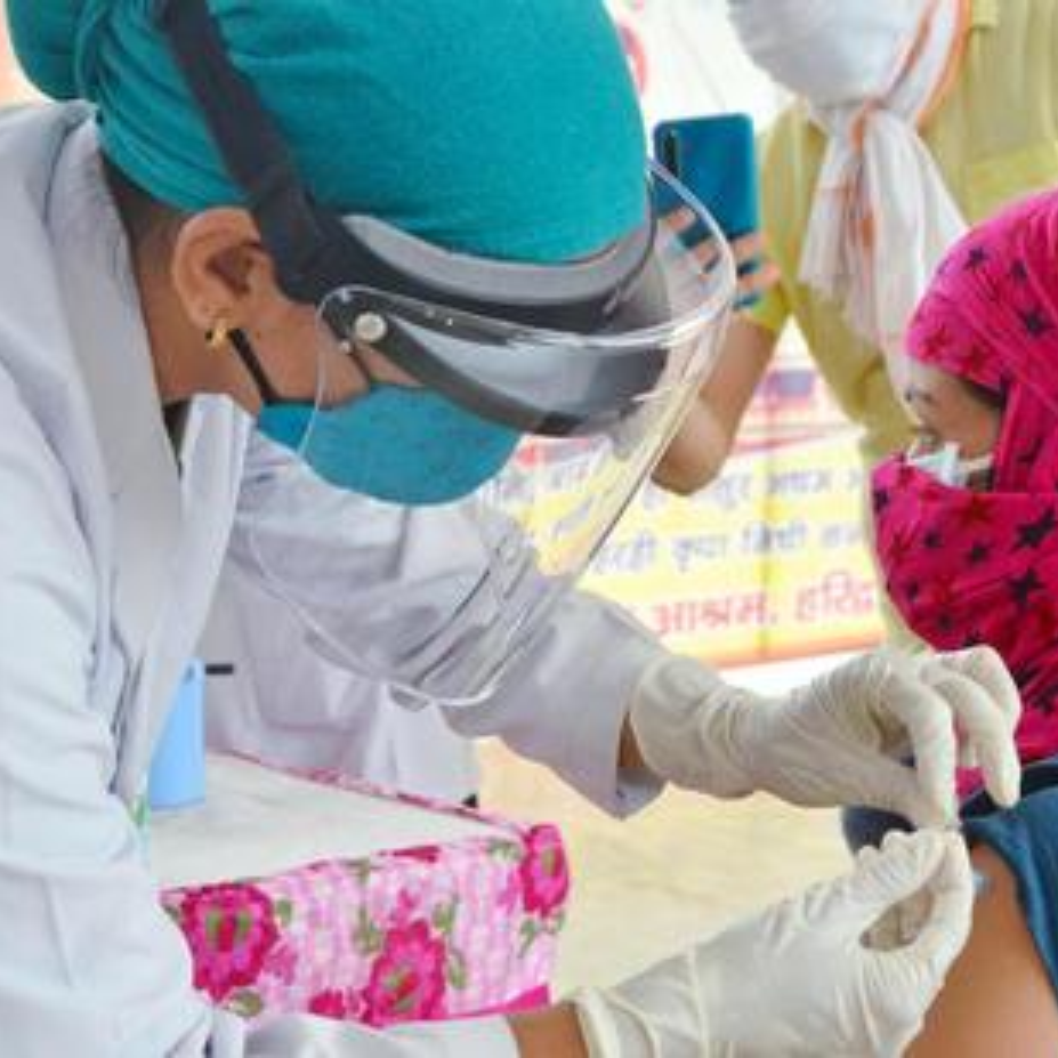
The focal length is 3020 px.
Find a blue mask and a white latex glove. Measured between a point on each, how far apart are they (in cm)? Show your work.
Blue mask: pixel (395, 443), depth ≈ 122.7 cm
White latex glove: pixel (802, 967), depth ≈ 128.1 cm
Gap across the image ≈ 27.8 cm
Depth gap = 128.1 − 122.7 = 5.4 cm
Straight-line distance = √(gap across the image² + depth gap²) = √(27.8² + 5.4²) = 28.3 cm
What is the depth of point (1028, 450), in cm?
152.2
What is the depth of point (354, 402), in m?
1.209
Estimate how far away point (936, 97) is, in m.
2.121
